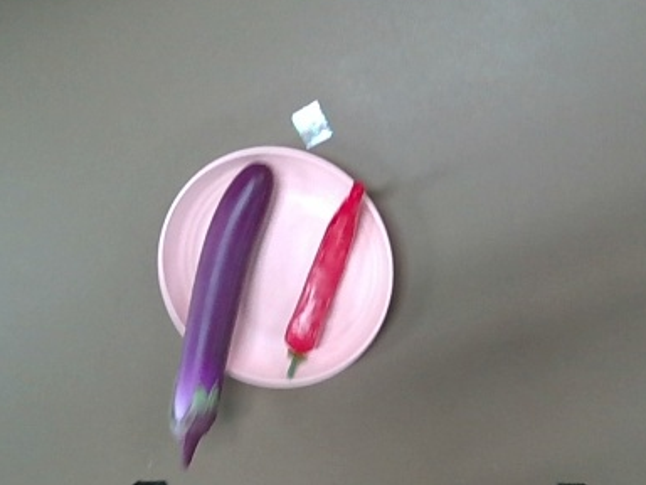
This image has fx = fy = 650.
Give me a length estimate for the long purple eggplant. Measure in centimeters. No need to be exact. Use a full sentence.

The actual length of the long purple eggplant is close to 23 cm.

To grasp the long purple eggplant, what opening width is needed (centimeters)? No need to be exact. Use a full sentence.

The long purple eggplant measures 4 cm across.

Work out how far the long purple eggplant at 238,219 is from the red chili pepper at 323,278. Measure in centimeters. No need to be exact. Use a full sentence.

As the crow flies, the long purple eggplant at 238,219 to the red chili pepper at 323,278 is 8 cm.

